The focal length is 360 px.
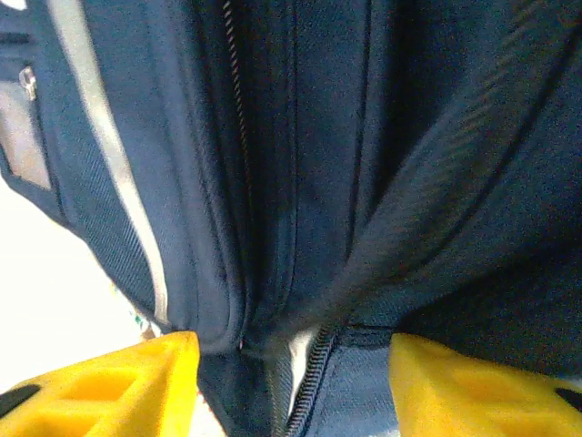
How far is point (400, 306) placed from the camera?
89 millimetres

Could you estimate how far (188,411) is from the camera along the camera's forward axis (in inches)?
3.37

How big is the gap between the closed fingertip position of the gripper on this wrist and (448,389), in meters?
0.041

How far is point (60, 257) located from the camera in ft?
1.933

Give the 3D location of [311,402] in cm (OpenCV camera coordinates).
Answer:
(0.5, 6.0, 11.2)

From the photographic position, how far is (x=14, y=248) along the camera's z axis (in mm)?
551

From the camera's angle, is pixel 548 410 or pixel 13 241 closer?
pixel 548 410

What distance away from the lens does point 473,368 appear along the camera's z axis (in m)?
0.071

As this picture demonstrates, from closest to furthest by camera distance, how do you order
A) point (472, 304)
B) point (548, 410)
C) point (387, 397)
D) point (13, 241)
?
point (548, 410), point (472, 304), point (387, 397), point (13, 241)

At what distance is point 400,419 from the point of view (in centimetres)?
8.6

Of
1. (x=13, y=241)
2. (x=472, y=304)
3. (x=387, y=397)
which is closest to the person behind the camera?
(x=472, y=304)

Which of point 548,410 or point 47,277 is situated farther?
point 47,277

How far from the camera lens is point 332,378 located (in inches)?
4.14

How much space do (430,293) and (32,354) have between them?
0.667 metres

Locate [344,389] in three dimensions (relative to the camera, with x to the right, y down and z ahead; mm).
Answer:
(15, 53, 107)

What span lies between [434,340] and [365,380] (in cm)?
2.8

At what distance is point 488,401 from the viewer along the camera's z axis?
0.061 m

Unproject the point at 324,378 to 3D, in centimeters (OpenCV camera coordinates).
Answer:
(0.9, 4.8, 10.6)

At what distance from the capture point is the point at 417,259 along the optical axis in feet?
0.258

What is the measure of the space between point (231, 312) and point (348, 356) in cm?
4.3

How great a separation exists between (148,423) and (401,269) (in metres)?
0.059

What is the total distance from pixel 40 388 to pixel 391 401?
0.297ft

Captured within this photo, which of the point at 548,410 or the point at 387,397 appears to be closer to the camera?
the point at 548,410

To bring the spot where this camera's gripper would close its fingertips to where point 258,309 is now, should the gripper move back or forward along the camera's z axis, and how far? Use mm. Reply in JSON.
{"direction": "forward", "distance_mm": 29}

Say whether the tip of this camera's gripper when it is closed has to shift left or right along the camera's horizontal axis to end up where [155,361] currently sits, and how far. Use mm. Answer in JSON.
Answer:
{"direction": "left", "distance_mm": 29}

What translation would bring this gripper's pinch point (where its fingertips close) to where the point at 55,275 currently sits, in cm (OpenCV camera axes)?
(-39.4, 6.3, 48.7)

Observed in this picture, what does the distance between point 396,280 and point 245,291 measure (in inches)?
2.09
